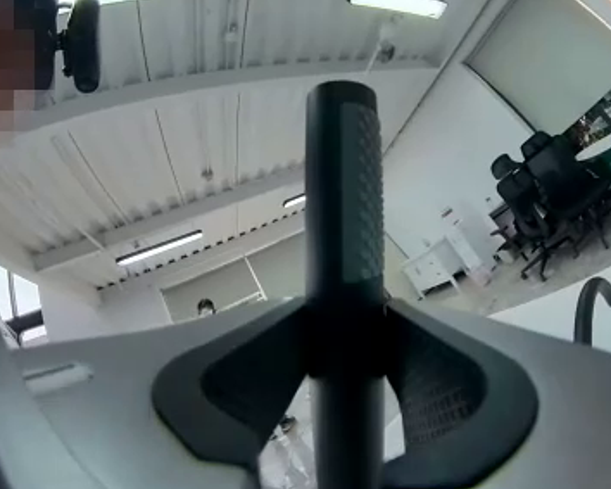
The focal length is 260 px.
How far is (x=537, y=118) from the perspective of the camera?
208.0 cm

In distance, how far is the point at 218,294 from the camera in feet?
15.065

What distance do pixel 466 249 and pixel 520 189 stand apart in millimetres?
1692

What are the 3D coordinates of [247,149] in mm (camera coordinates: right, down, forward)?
(-687, -1051, 2823)

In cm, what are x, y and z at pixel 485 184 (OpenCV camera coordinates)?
(246.1, -72.2, 295.0)

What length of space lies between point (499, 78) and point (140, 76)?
382.4 centimetres

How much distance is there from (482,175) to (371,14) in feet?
8.403

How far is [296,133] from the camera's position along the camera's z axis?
296.2 cm

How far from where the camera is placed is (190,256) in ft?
15.235

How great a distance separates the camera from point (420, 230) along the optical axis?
4.341 meters

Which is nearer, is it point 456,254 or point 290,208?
point 456,254

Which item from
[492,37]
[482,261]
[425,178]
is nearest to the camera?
[492,37]

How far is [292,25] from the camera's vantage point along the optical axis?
1.529 metres

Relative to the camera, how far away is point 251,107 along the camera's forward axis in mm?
2233

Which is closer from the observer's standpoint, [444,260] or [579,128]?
[579,128]

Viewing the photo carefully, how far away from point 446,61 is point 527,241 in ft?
8.078

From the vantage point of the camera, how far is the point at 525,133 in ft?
7.261

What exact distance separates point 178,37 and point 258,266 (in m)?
3.868

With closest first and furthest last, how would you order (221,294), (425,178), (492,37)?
1. (492,37)
2. (425,178)
3. (221,294)

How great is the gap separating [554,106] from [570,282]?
82.93 inches

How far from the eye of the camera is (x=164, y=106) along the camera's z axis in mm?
1610

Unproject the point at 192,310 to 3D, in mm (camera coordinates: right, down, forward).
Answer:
(-1911, 1155, 4467)

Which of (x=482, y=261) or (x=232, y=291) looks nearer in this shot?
(x=482, y=261)
